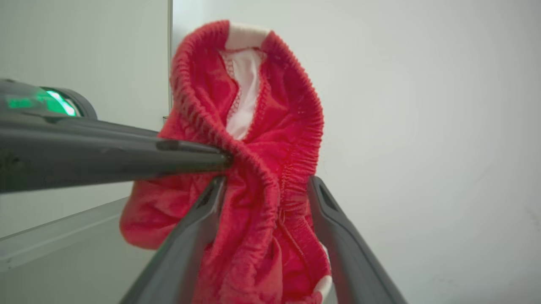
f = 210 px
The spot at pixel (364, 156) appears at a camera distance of 532 millimeters.
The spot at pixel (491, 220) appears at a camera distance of 397 millimeters.
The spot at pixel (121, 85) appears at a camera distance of 608 millimeters.
